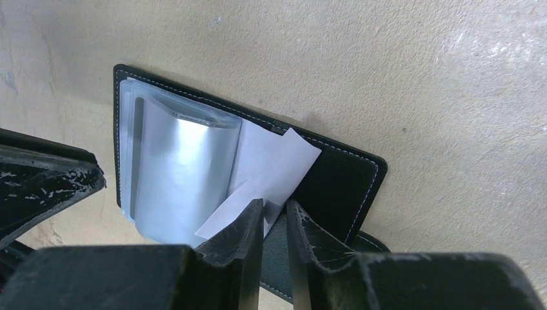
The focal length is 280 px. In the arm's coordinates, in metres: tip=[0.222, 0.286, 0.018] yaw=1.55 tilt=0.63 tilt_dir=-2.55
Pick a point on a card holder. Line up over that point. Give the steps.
Card holder: pixel (335, 193)
Spot straight below the gripper: (275, 208)
Gap right in the image ≈ 0.031 m
Gap up in the image ≈ 0.012 m
Image right, in the arm's axes = (cos(yaw), sin(yaw)) = (cos(1.55), sin(1.55)) = (0.021, 1.000)
Image up, in the arm's axes = (-sin(yaw), cos(yaw)) = (-1.000, 0.021)
Move = gap right * image right + gap up * image up = 0.031 * (0.021, 1.000) + 0.012 * (-1.000, 0.021) = (-0.011, 0.031) m
Target = tip + move = (0.222, 0.286) + (-0.011, 0.031) = (0.211, 0.317) m
Length of the move = sqrt((-0.011)^2 + 0.031^2) = 0.033 m
Lined up before the move (within 0.02 m)? 0.033 >= 0.02, so no
